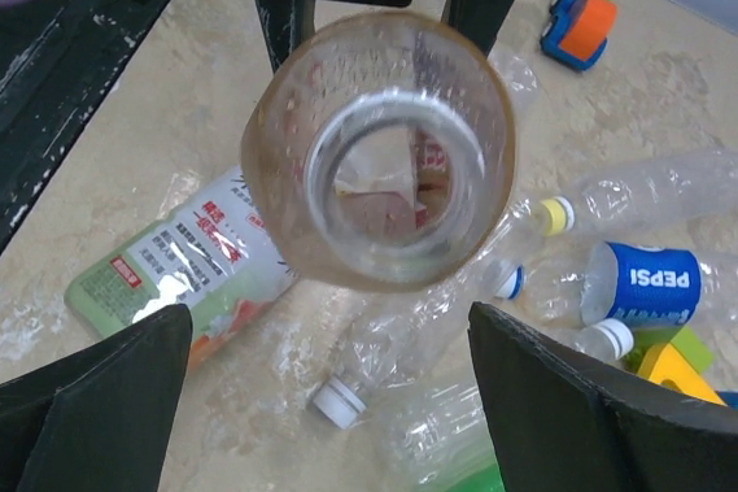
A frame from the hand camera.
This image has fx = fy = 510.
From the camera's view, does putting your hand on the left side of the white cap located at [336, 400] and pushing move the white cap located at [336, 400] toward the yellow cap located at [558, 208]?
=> Yes.
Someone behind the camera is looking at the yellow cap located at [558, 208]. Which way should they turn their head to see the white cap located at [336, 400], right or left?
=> Left.
